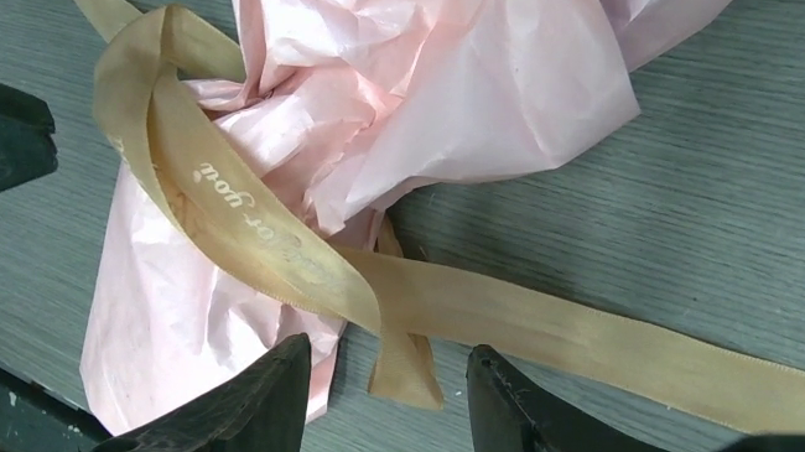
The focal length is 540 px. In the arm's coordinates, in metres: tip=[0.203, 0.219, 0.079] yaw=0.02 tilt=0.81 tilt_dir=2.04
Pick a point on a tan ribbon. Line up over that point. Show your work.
Tan ribbon: at (410, 300)
Going straight down, the gripper lands at: (449, 315)
Offset right in the image ~ -0.013 m
Offset up in the image ~ 0.006 m
Image right, in the arm's axes = (cos(yaw), sin(yaw)) = (cos(0.02), sin(0.02)) = (1.000, 0.020)
Image up, in the arm's axes = (-sin(yaw), cos(yaw)) = (-0.020, 1.000)
Move = offset right * image right + offset up * image up = -0.013 * (1.000, 0.020) + 0.006 * (-0.020, 1.000) = (-0.013, 0.006) m
New position = tip + move = (0.203, 0.219) + (-0.013, 0.006) = (0.190, 0.225) m
Distance to move = sqrt((-0.013)**2 + 0.006**2) = 0.014 m
Lined up before the move (within 0.02 m)? 0.014 < 0.02, so yes
